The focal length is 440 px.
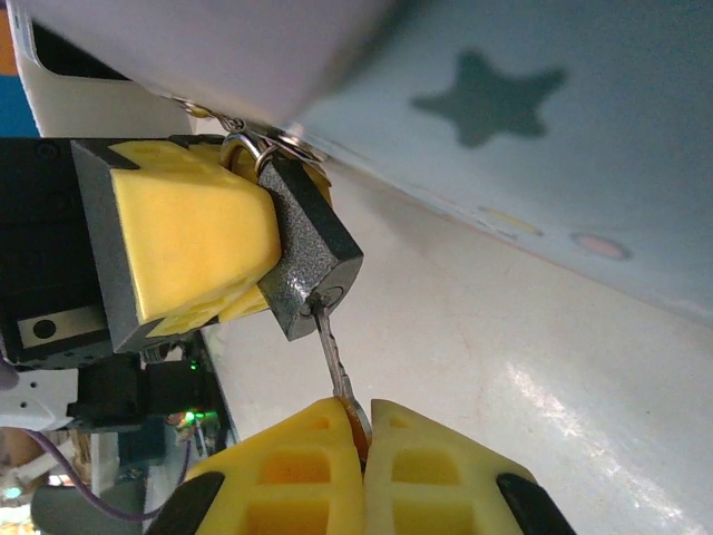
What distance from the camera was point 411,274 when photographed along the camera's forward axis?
0.648 ft

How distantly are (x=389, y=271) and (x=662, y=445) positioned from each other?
127 millimetres

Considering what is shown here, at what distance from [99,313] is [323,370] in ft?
0.483

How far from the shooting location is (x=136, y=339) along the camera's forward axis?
0.365ft

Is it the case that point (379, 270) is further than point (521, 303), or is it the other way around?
point (379, 270)

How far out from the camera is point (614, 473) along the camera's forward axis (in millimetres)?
119

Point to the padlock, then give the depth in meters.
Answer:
(310, 259), 0.090 meters

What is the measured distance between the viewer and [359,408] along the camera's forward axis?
86mm

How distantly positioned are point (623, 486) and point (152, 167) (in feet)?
0.476

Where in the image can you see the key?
(332, 348)

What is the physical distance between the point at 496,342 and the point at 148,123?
0.474 feet

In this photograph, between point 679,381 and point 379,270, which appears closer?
point 679,381

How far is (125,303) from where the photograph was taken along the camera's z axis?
10.6 centimetres

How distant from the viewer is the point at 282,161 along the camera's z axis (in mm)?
95

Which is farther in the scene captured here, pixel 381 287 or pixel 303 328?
pixel 381 287

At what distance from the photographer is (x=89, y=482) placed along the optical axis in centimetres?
91.6

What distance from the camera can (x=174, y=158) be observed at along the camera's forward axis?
0.105m

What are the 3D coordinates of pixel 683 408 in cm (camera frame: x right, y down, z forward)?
(8.0, 3.4, 10.5)

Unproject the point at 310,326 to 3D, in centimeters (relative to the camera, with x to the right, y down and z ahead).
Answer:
(-1.0, 1.4, 10.3)
